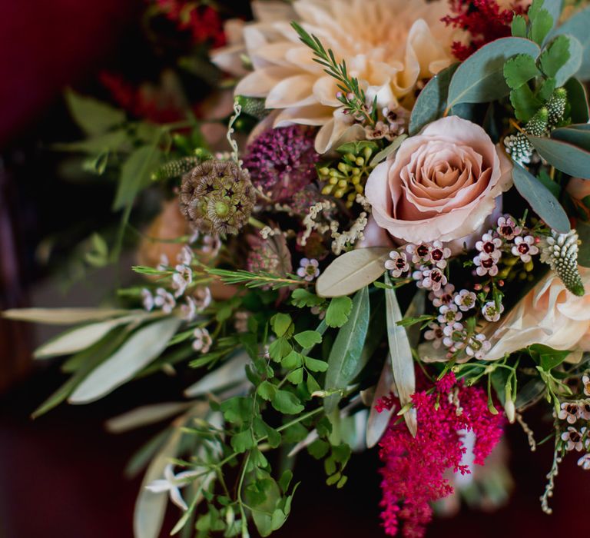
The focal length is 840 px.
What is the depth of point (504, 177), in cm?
31.0
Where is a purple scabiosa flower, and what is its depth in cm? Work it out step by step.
Location: (282, 161)
Opposite edges: (258, 188), (309, 129)
Apparent size = √((309 - 258)² + (188 - 129)²) = 78 px
Real size ≈ 3.1 cm
Distance from the camera = focal length × real size / apparent size = 840 × 3.1 / 78 = 33.4 cm
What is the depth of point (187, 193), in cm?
31.9
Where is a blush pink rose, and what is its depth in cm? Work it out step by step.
Location: (439, 184)
Opposite edges: (374, 219), (502, 150)
Apparent size = √((502 - 374)² + (219 - 150)²) = 145 px
Real size ≈ 5.4 cm
Distance from the camera = focal length × real size / apparent size = 840 × 5.4 / 145 = 31.3 cm
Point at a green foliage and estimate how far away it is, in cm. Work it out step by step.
Location: (347, 350)
Opposite edges: (327, 411), (366, 287)
Apparent size = √((366 - 327)² + (411 - 287)²) = 130 px
Real size ≈ 5.0 cm
Distance from the camera = focal length × real size / apparent size = 840 × 5.0 / 130 = 32.3 cm
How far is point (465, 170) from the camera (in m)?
0.311
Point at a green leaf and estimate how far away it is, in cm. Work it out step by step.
Location: (400, 356)
Opposite edges: (386, 273), (412, 434)
Apparent size = √((412 - 386)² + (434 - 273)²) = 163 px
Real size ≈ 6.3 cm
Distance from the camera = focal length × real size / apparent size = 840 × 6.3 / 163 = 32.5 cm
